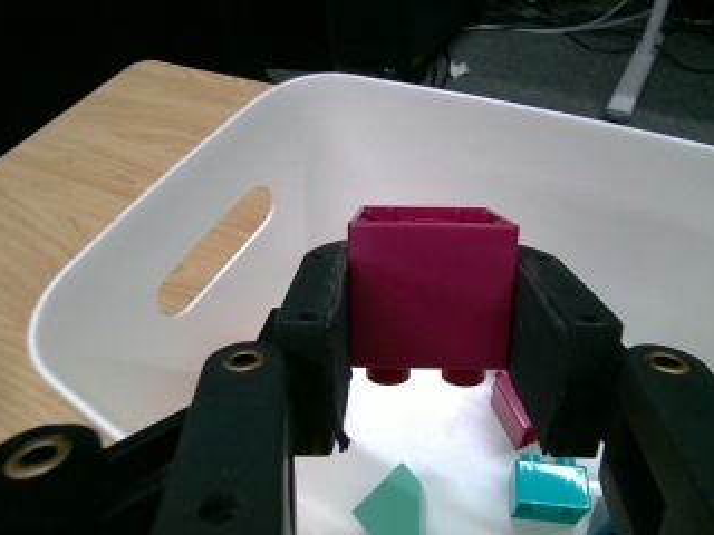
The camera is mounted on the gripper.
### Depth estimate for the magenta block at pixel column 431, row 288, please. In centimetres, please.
I'd say 9.6 centimetres.

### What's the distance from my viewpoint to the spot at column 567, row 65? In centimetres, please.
About 165.6 centimetres from the camera.

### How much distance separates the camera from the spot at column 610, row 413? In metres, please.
Estimated at 0.072 metres.

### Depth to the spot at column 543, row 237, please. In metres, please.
Close to 0.240 metres.

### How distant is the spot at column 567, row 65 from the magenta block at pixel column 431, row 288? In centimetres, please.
Around 186.5 centimetres, point to point.

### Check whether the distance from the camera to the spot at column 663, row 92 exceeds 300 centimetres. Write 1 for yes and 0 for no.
0

